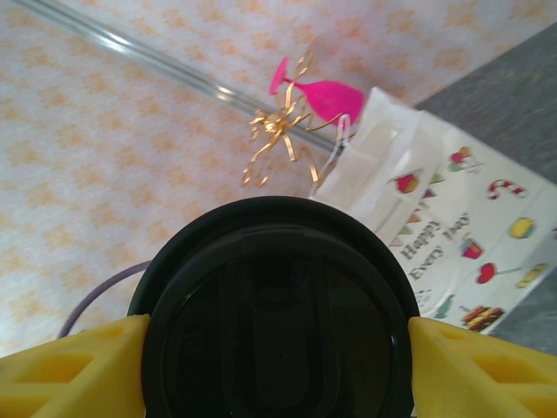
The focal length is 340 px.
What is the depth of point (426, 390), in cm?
8.0
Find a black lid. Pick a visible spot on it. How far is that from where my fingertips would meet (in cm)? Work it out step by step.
Where the fingertips would meet: at (283, 334), depth ≈ 9.3 cm
Black lid: at (277, 321), depth ≈ 8.3 cm
Forward = object depth - fingertip depth = 8.3 - 9.3 = -1.0 cm
Right of the fingertips ≈ -0.2 cm
Down from the fingertips ≈ -0.7 cm
Distance = √(forward² + right² + down²) = √((-1.0)² + (-0.2)² + (-0.7)²) = 1.2 cm
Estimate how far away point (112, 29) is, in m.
0.794
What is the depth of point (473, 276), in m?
0.376
